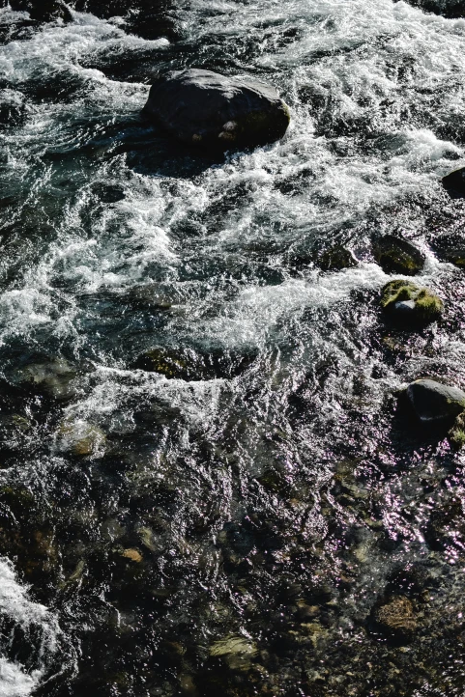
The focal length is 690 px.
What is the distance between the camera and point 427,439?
21.6 ft

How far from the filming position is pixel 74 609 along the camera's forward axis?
5.37 m

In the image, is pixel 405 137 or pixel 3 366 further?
pixel 405 137

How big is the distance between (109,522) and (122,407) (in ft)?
4.37

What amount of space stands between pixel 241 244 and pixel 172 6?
10145 mm

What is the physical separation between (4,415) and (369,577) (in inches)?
151

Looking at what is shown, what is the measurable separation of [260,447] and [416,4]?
1353cm

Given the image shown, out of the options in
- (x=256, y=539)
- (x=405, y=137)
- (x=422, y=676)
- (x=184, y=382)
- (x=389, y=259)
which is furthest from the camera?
(x=405, y=137)

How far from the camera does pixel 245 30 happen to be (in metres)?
15.0

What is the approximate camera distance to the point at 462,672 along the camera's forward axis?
4902 millimetres

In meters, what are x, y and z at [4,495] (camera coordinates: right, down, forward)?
(-2.04, 1.32, 6.17)

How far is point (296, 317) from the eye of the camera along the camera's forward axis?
7958mm

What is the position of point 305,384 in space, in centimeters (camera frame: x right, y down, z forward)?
(76, 38, 716)

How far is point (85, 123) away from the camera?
11724 millimetres

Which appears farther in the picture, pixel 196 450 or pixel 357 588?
pixel 196 450

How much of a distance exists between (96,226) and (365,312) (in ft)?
12.8

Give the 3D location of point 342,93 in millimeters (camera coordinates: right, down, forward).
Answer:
(1974, -4580, 12271)

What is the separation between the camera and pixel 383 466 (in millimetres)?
6354

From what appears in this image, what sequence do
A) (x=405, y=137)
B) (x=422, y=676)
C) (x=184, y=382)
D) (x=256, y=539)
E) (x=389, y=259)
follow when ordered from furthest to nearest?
(x=405, y=137) > (x=389, y=259) > (x=184, y=382) > (x=256, y=539) > (x=422, y=676)

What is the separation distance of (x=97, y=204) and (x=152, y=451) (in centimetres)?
465

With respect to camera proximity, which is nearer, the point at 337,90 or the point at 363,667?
the point at 363,667

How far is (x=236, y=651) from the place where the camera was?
5111mm

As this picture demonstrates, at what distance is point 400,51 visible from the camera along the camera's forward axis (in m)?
13.6
